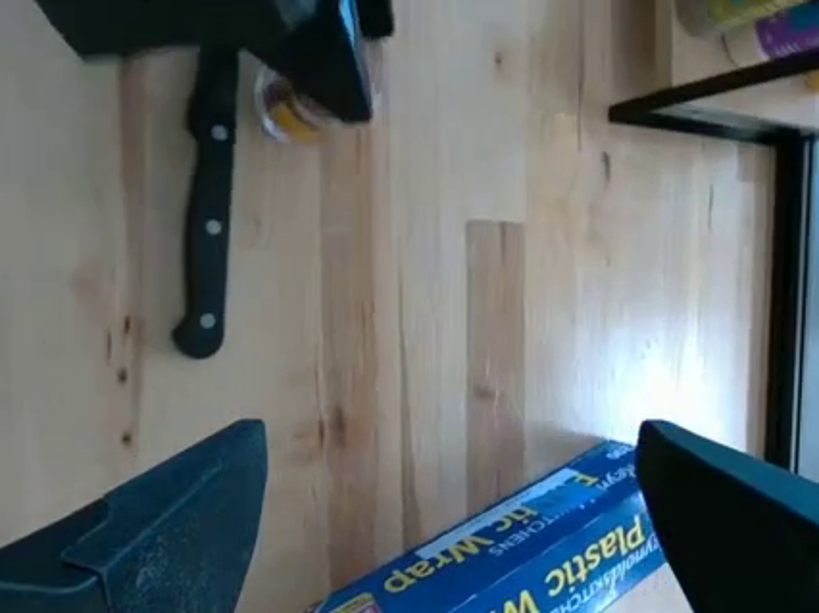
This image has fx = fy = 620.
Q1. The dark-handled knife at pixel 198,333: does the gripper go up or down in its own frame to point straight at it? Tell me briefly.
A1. You'd move down.

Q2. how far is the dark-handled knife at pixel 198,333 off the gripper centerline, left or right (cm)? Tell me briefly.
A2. From here, 9.4 cm left.

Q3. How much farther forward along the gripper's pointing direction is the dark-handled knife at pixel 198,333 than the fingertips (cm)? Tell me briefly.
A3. Close to 15.0 cm.

